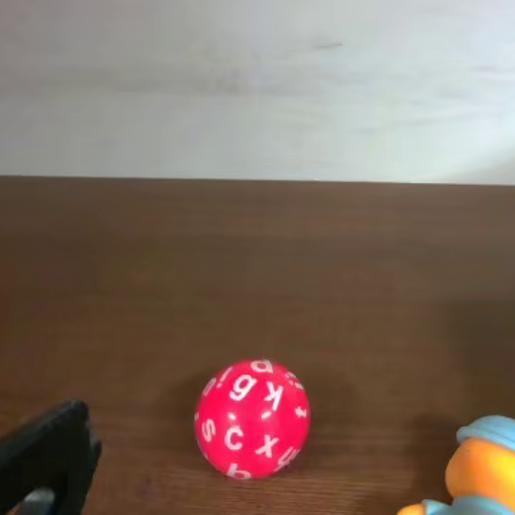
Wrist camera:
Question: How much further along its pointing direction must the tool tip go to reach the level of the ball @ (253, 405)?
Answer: About 4.4 inches

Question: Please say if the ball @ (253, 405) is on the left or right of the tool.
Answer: Left

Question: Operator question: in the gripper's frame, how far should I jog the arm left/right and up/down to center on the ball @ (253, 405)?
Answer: Left: 1.3 inches and down: 4.0 inches

